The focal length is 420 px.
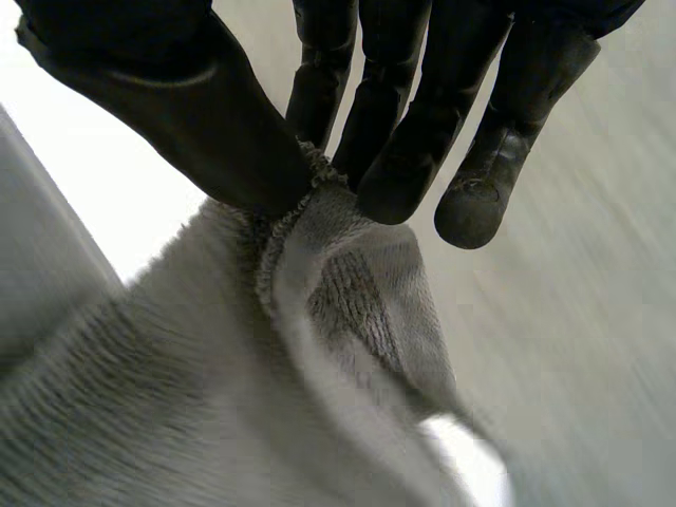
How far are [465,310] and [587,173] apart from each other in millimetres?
235

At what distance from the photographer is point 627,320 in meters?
0.517

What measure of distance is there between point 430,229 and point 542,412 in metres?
0.297

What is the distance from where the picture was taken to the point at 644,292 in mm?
506

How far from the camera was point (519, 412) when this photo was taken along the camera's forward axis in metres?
0.584

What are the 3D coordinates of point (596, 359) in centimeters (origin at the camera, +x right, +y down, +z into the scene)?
(34.1, 14.3, 53.8)

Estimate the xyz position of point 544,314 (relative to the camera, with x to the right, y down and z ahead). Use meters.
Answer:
(0.281, 0.086, 0.554)

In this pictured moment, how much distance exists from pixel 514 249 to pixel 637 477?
0.335 m

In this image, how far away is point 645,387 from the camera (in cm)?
52.0

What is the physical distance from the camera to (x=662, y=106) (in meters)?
0.473

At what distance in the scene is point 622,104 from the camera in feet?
1.600

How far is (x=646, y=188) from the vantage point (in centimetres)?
49.0

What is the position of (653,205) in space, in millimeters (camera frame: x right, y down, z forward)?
(379, -53, 490)

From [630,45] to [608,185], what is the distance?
6.29 inches

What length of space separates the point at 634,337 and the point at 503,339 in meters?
0.154

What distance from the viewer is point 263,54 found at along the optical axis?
2.174ft

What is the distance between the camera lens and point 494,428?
60.0 centimetres

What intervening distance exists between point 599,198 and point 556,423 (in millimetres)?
309
